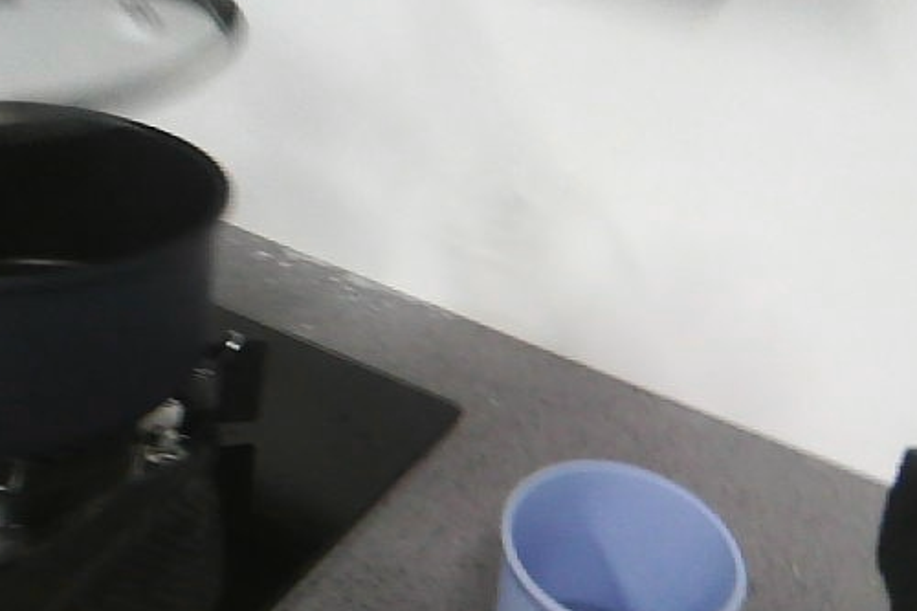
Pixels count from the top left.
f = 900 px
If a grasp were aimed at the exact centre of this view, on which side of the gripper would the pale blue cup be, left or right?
right
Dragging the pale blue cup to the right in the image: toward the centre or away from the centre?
away from the centre
